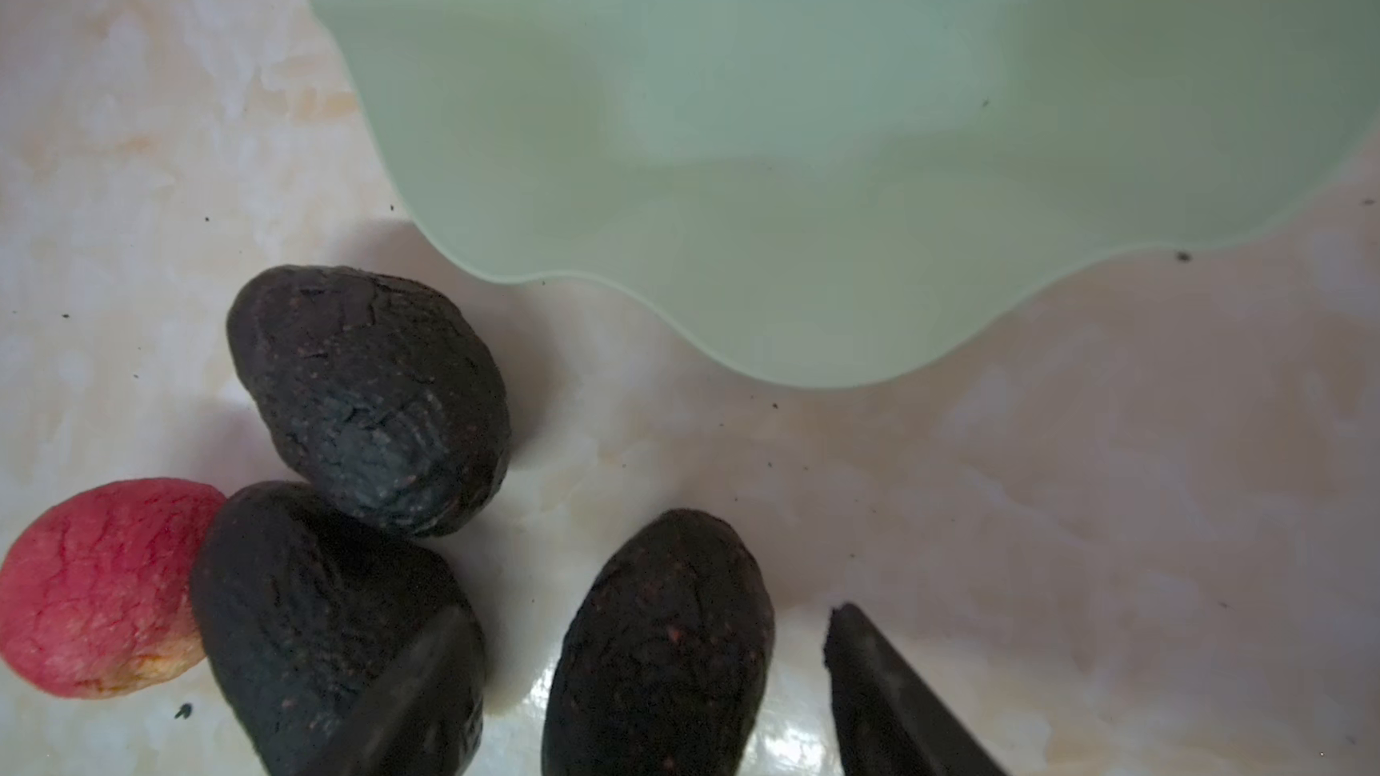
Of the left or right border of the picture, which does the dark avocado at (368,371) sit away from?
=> Right.
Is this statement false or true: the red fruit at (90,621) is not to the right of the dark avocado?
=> True.
